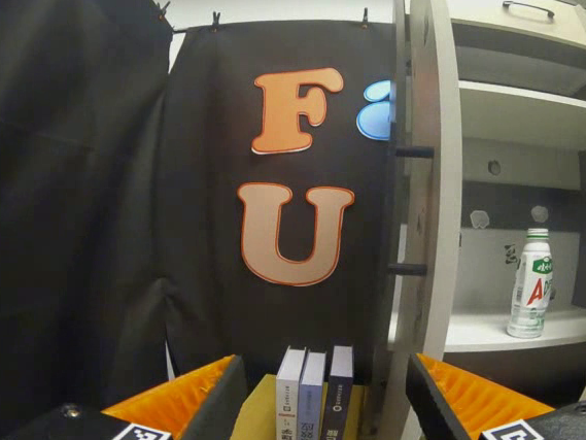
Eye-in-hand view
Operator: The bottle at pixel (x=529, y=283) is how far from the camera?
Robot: About 0.402 m.
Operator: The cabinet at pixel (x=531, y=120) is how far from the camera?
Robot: About 0.496 m.
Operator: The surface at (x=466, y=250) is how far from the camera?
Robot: About 0.665 m.
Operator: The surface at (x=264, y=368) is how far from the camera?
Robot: About 0.890 m.
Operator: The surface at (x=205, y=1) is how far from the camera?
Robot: About 1.067 m.
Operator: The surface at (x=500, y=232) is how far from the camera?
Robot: About 0.647 m.
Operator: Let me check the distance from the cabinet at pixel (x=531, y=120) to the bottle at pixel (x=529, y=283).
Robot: About 0.368 m.
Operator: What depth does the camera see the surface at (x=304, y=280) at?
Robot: About 0.884 m.
